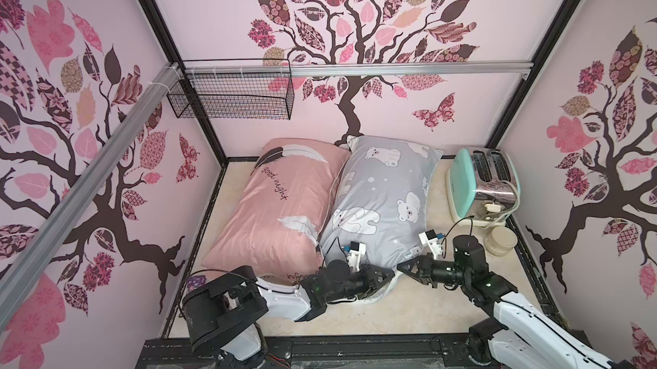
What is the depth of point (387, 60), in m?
0.95
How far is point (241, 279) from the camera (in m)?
0.48
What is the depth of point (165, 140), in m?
0.88
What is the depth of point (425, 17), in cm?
84.7
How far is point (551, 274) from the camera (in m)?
0.90
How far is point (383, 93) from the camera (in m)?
1.06
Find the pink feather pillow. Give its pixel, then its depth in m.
(272, 222), 0.844 m
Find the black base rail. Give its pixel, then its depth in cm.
(451, 353), 74.8 cm
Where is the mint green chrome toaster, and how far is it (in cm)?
(484, 182), 89.8 cm
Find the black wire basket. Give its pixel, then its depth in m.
(241, 87), 0.961 m
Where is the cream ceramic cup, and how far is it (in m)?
(501, 240), 0.897 m
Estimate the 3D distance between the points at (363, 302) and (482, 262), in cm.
36.0
